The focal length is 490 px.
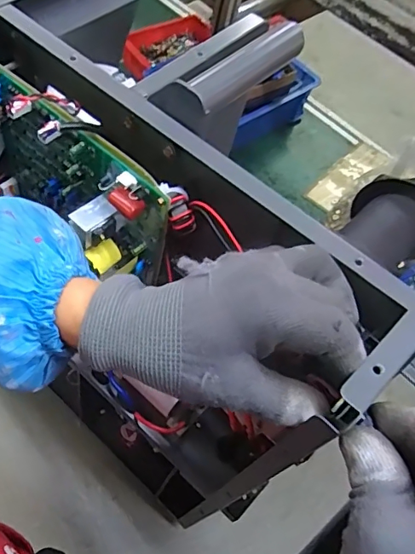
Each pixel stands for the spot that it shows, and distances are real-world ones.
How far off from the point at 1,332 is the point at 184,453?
255 millimetres

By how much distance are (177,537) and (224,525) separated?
6.4cm

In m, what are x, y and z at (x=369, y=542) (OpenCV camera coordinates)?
(0.068, 0.115, 0.212)

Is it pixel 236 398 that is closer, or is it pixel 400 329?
pixel 236 398

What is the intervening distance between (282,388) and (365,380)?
0.127 feet

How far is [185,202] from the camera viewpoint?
0.335m

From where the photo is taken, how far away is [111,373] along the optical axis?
1.533 ft

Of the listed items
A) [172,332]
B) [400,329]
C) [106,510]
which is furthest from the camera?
[106,510]

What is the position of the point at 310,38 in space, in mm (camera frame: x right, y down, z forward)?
(236, -570, 1327)

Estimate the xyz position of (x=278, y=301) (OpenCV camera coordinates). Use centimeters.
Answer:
(3.1, 1.3, 23.3)

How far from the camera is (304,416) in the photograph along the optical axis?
252mm

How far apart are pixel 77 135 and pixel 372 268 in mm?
213

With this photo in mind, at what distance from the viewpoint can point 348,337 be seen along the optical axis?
0.241 metres

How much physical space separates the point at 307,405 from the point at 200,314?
7.3 cm

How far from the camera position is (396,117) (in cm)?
123.7

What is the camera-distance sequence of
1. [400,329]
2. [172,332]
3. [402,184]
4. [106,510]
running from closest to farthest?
1. [172,332]
2. [400,329]
3. [402,184]
4. [106,510]

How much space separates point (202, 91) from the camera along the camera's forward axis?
1.054 ft

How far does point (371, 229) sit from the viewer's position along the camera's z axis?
1.366 ft

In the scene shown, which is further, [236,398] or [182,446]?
[182,446]

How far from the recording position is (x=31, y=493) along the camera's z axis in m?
0.570

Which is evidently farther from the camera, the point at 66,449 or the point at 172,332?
the point at 66,449

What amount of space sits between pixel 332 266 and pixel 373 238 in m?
0.146

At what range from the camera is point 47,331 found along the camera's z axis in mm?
259
